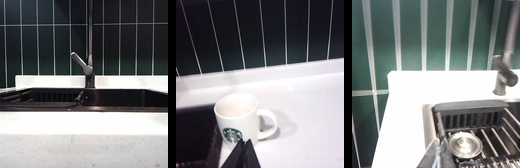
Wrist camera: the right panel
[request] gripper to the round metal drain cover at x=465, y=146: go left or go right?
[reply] Right
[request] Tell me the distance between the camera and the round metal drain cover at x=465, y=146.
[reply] 16.2 in
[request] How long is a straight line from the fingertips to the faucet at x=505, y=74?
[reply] 16.6 in
